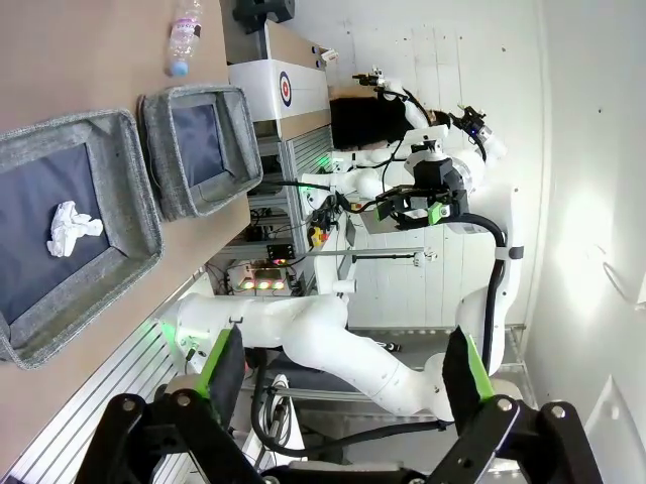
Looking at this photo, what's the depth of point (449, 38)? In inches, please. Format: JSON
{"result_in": 104.1}

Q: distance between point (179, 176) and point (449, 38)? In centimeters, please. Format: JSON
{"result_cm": 296.7}

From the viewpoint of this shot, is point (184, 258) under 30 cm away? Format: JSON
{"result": false}

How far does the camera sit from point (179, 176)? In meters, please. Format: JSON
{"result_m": 0.540}

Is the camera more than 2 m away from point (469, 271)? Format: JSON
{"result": true}

